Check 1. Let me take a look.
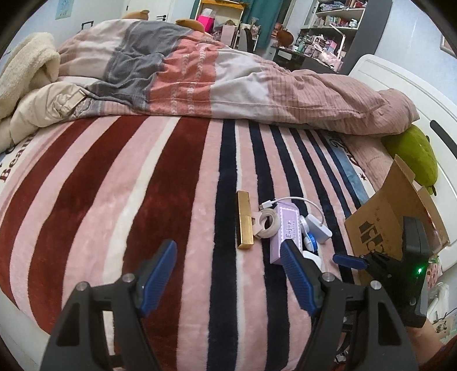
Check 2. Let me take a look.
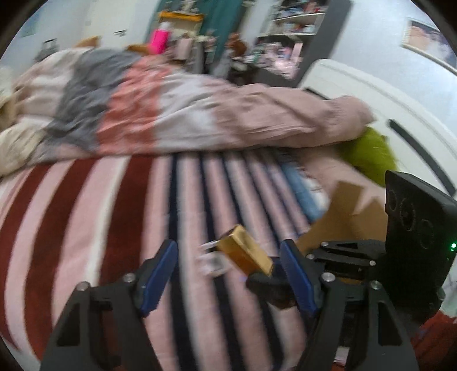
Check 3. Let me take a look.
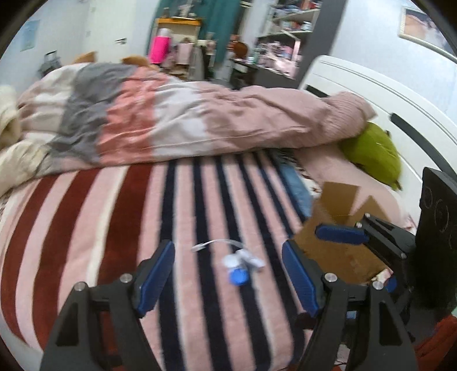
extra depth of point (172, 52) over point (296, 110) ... 1333 mm
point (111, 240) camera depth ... 266 mm
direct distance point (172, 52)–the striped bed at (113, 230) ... 2533 mm
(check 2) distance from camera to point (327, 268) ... 130 mm
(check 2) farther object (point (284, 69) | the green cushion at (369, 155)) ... Point (284, 69)
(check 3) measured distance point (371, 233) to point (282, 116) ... 481 mm
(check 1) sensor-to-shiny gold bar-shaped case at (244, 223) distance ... 235 mm
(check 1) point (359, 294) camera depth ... 60 mm
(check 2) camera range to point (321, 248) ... 156 mm
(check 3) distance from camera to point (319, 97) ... 1083 mm
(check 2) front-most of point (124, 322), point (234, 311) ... Point (124, 322)
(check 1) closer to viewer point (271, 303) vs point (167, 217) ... Point (271, 303)
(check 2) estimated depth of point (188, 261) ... 263 mm
